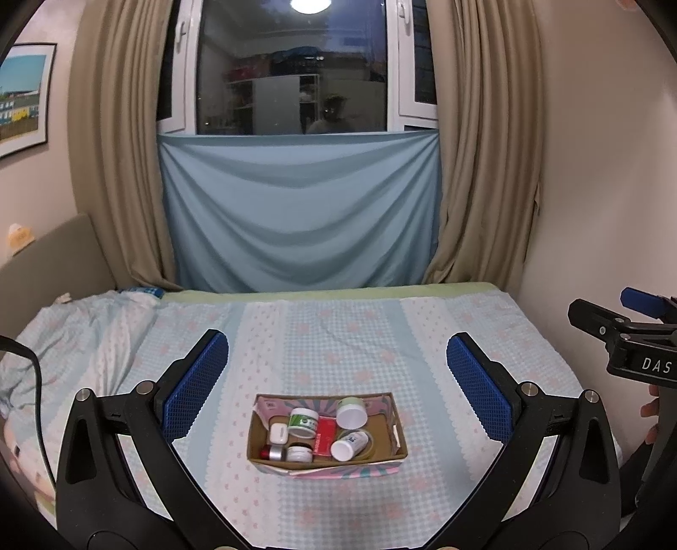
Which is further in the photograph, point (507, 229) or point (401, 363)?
point (507, 229)

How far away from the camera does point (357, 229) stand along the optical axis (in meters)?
1.119

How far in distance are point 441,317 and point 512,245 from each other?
54.8 cm

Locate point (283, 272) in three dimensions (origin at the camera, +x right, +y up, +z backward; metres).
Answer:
(-0.250, -0.021, -1.177)

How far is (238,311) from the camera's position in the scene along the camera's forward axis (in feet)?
3.178

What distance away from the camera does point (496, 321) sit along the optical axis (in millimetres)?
916

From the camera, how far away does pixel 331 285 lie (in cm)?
122.8

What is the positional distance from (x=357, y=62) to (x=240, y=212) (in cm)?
85.1

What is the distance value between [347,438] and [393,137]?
1063 mm

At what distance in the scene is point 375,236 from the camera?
116.0 centimetres

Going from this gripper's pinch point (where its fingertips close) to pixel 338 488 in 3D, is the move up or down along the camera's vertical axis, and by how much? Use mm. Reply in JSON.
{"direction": "down", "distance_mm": 448}

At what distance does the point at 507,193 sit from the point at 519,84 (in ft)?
1.734

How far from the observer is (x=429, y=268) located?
116.3cm

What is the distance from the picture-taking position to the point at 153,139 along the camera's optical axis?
32.07 inches

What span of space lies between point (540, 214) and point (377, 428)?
1.159m

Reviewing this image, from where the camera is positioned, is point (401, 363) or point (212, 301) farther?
point (212, 301)

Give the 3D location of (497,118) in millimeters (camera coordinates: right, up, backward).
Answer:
(648, 608, -789)

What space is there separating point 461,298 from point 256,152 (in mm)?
1062

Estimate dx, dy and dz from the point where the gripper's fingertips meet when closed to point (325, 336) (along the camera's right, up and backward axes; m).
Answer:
(-0.044, -0.200, -0.744)

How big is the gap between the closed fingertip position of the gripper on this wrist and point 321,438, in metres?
0.520

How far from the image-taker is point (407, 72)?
89.9 cm

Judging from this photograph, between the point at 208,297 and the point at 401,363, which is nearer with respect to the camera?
the point at 401,363

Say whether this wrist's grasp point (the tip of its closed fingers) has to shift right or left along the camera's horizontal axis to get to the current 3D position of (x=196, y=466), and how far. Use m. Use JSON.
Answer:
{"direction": "left", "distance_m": 0.340}

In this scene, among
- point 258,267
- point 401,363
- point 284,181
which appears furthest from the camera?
point 258,267

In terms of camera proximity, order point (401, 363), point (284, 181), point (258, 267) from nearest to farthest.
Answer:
point (401, 363) → point (284, 181) → point (258, 267)

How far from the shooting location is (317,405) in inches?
21.34

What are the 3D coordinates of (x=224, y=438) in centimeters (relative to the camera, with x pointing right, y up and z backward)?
(-28.9, -43.2, -51.0)
